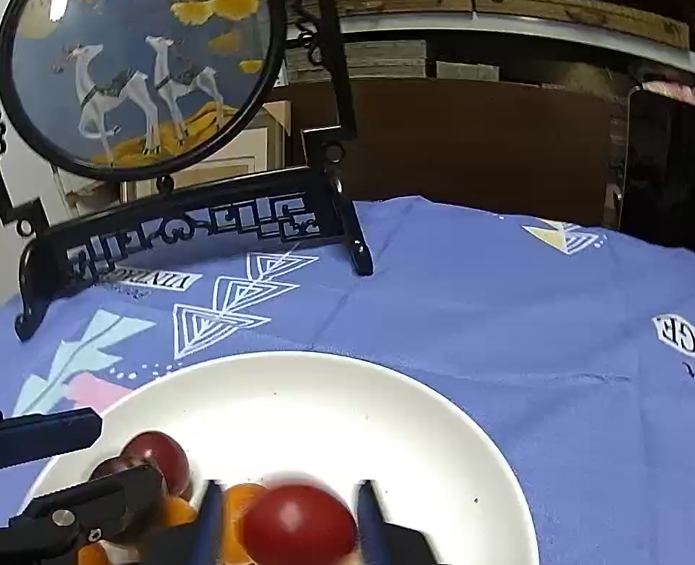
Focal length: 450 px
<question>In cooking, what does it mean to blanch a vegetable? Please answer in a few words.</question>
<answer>Boil briefly, then cool quickly</answer>
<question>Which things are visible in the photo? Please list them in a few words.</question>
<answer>Plate, small round produce, gripper, tablecloth, decorative framed ornament</answer>
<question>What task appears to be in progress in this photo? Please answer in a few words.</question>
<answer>Picking up small round produce</answer>
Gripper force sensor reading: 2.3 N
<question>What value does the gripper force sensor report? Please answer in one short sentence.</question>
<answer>The gripper force sensor reports 2.3 N.</answer>
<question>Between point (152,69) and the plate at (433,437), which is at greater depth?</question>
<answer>point (152,69)</answer>
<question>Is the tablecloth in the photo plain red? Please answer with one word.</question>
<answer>No</answer>
